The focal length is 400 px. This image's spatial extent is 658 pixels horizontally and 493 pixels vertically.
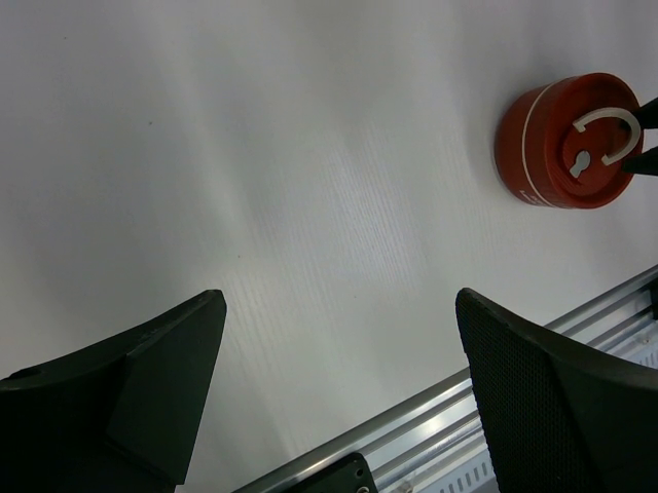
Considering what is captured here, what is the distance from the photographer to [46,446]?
0.205ft

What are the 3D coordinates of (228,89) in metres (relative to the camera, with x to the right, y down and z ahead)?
(-0.077, -0.115, 0.292)

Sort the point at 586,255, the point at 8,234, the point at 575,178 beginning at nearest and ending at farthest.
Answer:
the point at 8,234
the point at 575,178
the point at 586,255

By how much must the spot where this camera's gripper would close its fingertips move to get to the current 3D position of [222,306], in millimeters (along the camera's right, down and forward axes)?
(-43, 3, 1)

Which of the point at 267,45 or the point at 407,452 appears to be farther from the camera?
the point at 407,452

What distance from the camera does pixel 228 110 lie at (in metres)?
0.294

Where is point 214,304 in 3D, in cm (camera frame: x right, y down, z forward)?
(-4.1, 2.0, 13.8)

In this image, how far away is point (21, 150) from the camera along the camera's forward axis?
0.253 m

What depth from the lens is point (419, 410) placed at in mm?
394

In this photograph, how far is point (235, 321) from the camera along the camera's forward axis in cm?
31.8

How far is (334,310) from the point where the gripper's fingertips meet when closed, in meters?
0.201

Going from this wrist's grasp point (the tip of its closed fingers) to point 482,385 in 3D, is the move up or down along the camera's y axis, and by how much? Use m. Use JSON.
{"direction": "down", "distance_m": 0.023}

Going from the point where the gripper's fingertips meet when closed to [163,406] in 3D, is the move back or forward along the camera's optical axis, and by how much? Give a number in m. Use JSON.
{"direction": "back", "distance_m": 0.049}

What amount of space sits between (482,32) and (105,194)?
1.127 feet

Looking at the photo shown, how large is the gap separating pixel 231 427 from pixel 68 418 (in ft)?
0.955

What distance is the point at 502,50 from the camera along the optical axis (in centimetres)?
37.1

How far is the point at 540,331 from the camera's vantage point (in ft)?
0.329

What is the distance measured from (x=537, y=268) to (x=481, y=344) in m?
0.345

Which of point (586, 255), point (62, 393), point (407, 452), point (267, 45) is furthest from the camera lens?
point (586, 255)

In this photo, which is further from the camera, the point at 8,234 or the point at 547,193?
the point at 547,193

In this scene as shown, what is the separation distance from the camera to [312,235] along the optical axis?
1.083ft

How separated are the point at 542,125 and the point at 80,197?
35.3 cm

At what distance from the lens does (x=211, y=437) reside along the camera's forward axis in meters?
0.323

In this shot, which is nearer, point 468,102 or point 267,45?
point 267,45

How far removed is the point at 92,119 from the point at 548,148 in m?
0.343

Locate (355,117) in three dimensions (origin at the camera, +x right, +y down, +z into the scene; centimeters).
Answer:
(1.7, -10.6, 32.9)

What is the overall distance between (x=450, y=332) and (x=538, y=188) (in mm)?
156
